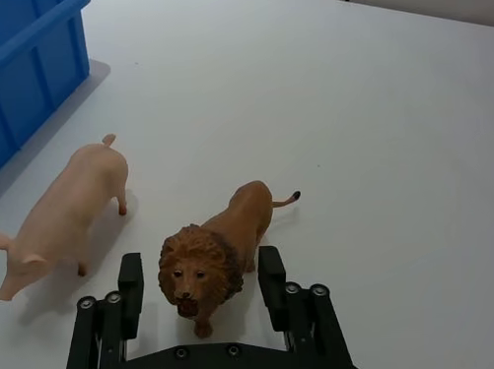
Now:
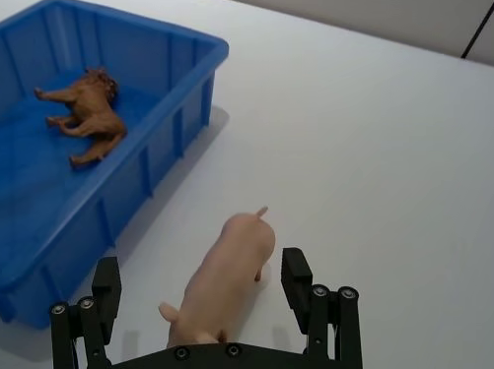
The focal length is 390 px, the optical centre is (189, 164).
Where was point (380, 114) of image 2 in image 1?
[262, 55]
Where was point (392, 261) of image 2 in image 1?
hidden
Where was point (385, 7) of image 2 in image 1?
out of view
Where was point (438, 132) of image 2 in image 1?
[315, 66]
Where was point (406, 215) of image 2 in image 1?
[278, 140]
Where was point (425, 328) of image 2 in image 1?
[286, 237]
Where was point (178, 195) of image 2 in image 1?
[50, 146]
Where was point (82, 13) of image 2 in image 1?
out of view
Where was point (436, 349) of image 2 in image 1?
[294, 254]
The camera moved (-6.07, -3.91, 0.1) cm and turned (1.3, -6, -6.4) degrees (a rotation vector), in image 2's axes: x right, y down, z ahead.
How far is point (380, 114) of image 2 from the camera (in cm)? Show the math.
Match in image 1: (262, 55)
Lens distortion: small
Corrected for the turn = (262, 55) rotated by (-1.3, 6, 6.4) degrees = (316, 73)
Disparity in x = 316 - 380 = -64 px
Pixels from centre = 316 - 189 = 127 px
Depth = (focal length · move right - pixels from centre · move ahead) / disparity = (390 · (-6.07) - 127 · 0.1) / (-64) = (-2367.3 - 12.7) / (-64) = -2380 / (-64) = 37.2 cm
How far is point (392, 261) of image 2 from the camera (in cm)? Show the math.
Match in image 1: hidden, so can't triangulate
Depth ≈ 25.4 cm
